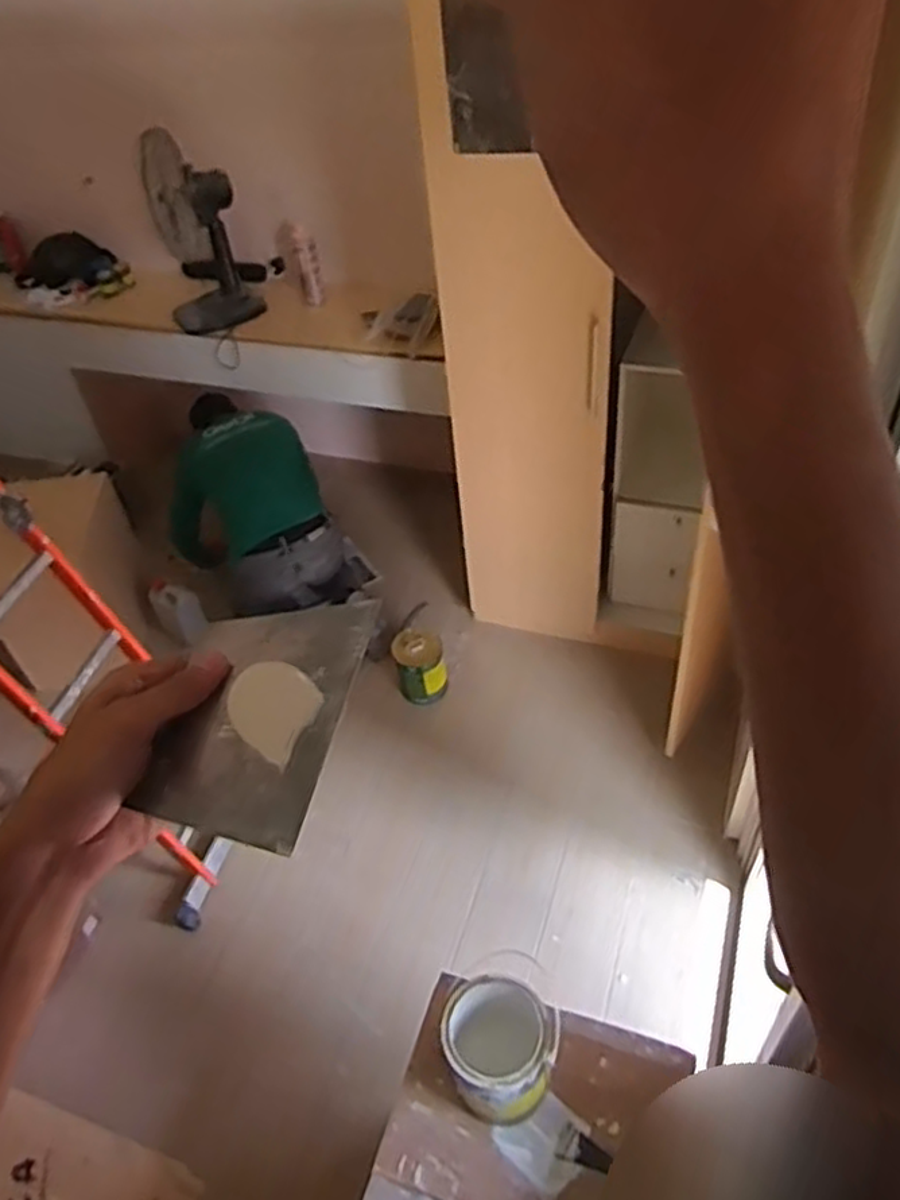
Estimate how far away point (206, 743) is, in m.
0.407
